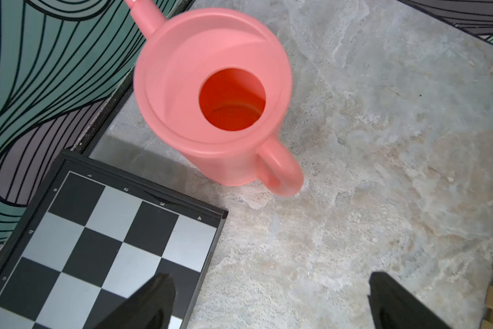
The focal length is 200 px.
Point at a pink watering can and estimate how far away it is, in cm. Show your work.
Position in the image: (214, 77)
Edge pixels: (136, 100), (291, 80)
Size in pixels = √((291 − 136)² + (100 − 80)²) = 156 px
True size ≈ 9.1 cm
Depth = focal length × true size / size in pixels = 200 × 9.1 / 156 = 11.7 cm
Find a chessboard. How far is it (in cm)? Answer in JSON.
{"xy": [107, 229], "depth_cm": 17.5}
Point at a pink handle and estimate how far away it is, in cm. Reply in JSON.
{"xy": [279, 171], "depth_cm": 13.4}
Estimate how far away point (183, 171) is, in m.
0.226
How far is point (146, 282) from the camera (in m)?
0.168
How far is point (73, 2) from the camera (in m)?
0.209
